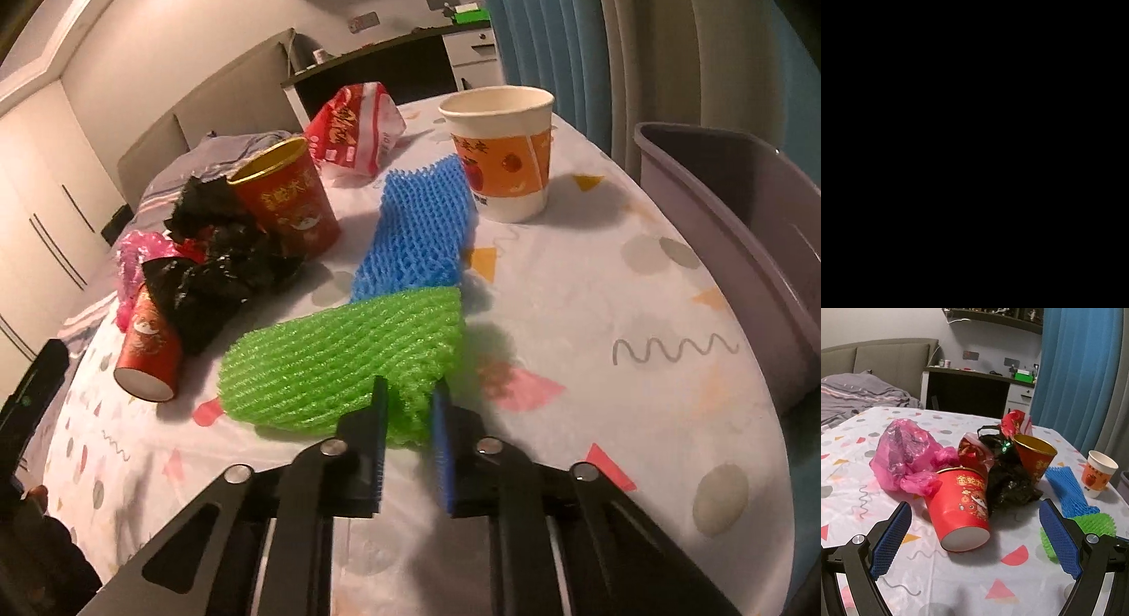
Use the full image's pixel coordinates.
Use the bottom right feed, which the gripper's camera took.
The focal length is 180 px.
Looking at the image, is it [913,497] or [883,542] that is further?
[913,497]

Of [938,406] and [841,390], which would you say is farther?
[938,406]

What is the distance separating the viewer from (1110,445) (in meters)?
0.495

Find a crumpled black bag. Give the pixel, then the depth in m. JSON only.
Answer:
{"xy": [1008, 480], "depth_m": 0.212}

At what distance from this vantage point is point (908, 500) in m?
0.234

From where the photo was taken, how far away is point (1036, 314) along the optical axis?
1281 mm

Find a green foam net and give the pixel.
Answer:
[1092, 521]

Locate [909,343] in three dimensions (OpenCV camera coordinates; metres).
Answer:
(-0.670, -1.199, 1.438)

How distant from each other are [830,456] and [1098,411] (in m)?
0.855

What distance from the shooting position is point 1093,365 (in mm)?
583

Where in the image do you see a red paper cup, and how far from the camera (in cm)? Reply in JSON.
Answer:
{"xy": [961, 507], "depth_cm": 16.8}

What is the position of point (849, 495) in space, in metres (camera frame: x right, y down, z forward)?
(-0.182, 0.051, 0.211)

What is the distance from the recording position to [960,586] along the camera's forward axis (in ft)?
0.463

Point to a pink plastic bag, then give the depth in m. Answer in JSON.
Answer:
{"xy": [907, 453], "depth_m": 0.231}

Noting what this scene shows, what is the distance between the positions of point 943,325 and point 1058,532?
6.744ft

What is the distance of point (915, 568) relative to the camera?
14.9 cm

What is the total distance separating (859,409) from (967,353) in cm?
127.3

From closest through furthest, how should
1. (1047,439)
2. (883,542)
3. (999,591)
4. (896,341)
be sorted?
1. (883,542)
2. (999,591)
3. (1047,439)
4. (896,341)

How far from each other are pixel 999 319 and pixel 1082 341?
3.568 feet

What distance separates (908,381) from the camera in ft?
4.798

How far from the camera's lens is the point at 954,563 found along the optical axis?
16.3 cm
